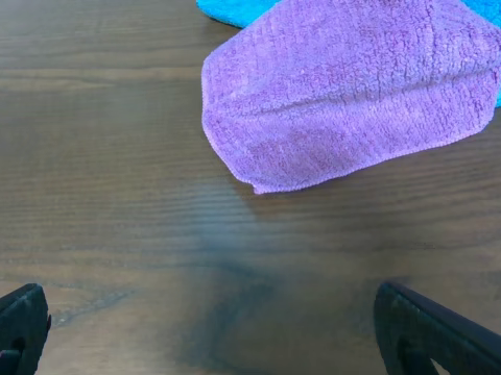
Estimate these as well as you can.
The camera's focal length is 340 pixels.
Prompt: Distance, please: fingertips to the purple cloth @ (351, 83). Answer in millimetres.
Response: 189 millimetres

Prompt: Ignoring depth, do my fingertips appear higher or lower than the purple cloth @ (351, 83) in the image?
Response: lower

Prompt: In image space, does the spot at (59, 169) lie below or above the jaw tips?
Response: above

